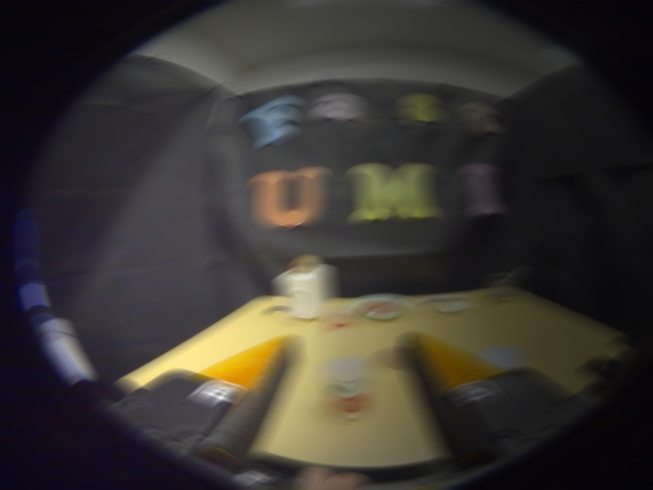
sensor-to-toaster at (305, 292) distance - 67 cm
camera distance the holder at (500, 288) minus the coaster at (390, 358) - 18 cm
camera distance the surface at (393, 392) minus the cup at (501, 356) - 7 cm
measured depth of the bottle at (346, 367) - 22 cm
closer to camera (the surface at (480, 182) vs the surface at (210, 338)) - the surface at (210, 338)
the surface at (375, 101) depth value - 99 cm
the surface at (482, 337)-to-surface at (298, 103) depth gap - 63 cm
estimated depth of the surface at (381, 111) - 98 cm
